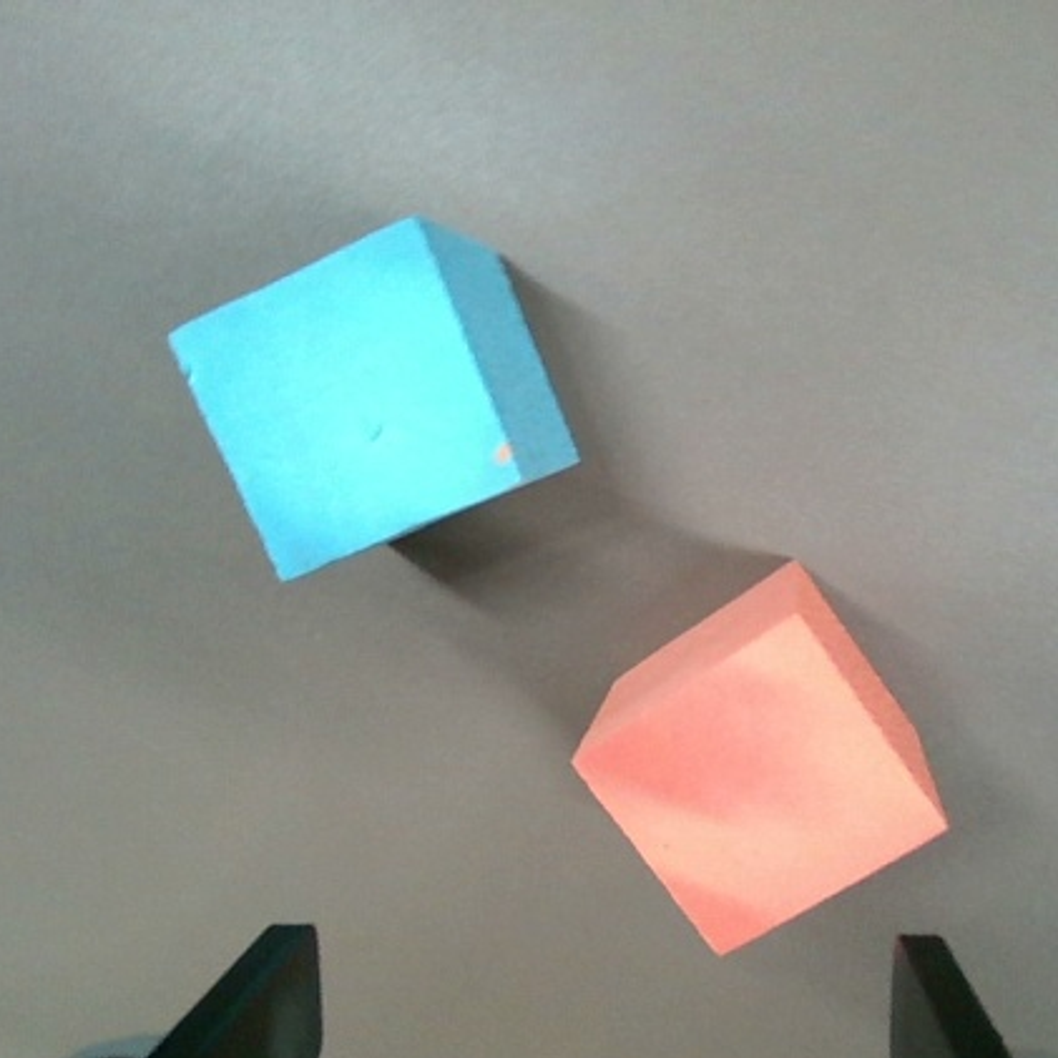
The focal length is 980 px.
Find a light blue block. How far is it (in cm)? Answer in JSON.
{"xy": [373, 390], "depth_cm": 20.2}
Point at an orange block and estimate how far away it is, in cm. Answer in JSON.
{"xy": [752, 755], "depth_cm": 21.0}
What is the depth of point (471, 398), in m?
0.200
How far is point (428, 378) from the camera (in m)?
0.200
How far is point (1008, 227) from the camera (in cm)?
23.5
